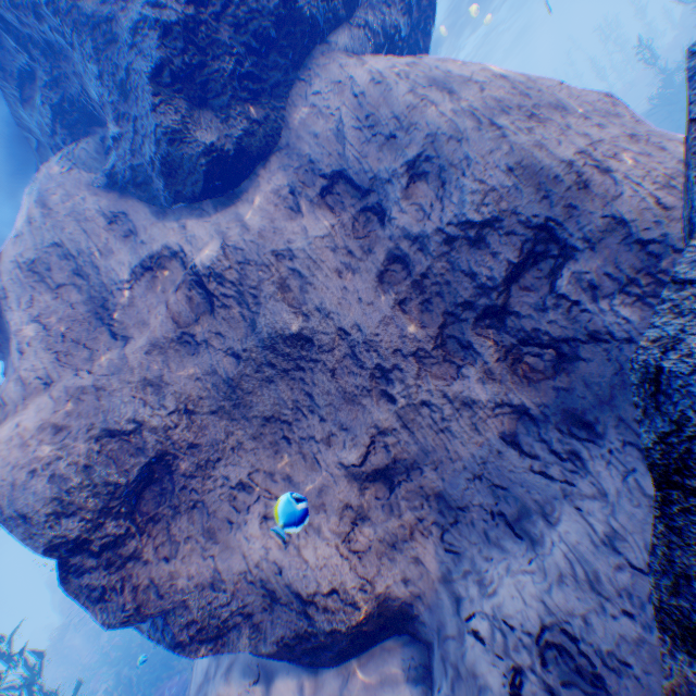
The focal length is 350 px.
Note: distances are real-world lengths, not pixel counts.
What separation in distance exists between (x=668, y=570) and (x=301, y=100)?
660 centimetres

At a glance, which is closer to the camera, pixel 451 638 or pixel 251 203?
pixel 451 638

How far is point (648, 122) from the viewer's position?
54.3 ft

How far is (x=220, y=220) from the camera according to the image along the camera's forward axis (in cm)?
519

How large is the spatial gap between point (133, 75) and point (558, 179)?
18.5 feet

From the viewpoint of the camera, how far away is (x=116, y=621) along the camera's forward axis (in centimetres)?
360

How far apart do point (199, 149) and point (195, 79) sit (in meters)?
0.88

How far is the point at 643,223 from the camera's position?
3.42 metres

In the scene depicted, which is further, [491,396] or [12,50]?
[12,50]

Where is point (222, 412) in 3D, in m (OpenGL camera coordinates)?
(-1.69, -0.87, -4.69)

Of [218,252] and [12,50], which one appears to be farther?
[12,50]

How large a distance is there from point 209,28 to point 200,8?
0.21 m

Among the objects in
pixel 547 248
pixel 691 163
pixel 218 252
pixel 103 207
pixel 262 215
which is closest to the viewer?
pixel 691 163

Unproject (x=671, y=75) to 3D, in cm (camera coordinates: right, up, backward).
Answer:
(1492, 1256, -1605)

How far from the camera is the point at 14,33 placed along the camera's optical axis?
17.9 feet

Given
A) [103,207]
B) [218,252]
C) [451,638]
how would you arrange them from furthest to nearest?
[103,207]
[218,252]
[451,638]

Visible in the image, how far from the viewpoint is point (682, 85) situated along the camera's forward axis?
50.1ft

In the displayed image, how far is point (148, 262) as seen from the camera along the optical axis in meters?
5.09

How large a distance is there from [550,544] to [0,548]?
80343 millimetres

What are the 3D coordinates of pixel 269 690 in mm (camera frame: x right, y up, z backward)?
(-943, -4089, -4160)

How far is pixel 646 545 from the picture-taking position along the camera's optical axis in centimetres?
330

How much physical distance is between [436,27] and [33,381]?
85.0 feet

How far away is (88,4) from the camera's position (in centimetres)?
480
